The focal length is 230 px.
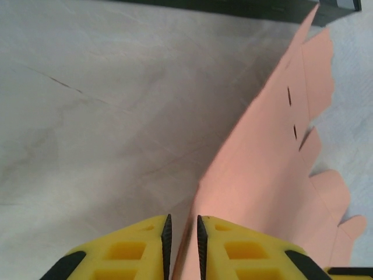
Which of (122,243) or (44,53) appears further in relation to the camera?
(44,53)

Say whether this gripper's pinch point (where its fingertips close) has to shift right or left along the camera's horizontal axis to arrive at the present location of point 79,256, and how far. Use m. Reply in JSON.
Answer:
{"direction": "left", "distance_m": 0.028}

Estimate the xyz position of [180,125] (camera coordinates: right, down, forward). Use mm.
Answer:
(-2, -11, 172)

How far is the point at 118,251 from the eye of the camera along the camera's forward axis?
69mm

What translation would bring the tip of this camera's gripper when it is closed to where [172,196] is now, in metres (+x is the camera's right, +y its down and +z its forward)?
(-0.008, 0.005, 0.073)

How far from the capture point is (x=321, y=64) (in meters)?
0.289

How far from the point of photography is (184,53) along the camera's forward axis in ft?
0.578

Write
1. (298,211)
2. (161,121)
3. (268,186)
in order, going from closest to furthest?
(161,121), (268,186), (298,211)

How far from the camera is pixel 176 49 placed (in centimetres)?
17.2

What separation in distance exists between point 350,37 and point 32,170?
45.1 centimetres

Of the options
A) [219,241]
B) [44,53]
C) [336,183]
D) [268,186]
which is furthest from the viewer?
[336,183]

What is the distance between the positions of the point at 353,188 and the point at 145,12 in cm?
37.1

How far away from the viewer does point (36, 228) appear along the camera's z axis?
0.119 m

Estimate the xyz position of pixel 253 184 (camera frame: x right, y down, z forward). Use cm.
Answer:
(6.5, 4.0, 21.2)

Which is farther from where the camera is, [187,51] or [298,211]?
[298,211]

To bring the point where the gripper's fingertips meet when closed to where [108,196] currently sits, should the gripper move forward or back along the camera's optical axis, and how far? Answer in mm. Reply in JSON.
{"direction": "forward", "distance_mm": 48}

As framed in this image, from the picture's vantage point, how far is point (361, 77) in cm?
37.3

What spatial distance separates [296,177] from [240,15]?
0.177m

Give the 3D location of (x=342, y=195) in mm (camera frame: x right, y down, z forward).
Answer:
(220, 76, 314)

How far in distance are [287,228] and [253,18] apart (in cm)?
21.7

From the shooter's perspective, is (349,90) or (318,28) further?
(349,90)

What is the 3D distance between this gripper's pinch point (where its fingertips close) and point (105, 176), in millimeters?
69

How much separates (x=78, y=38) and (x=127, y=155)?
0.249ft

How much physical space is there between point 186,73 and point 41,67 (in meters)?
0.096

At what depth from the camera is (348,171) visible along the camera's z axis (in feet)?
1.085

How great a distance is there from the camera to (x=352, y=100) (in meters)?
0.348

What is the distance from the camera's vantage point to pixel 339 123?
1.052 ft
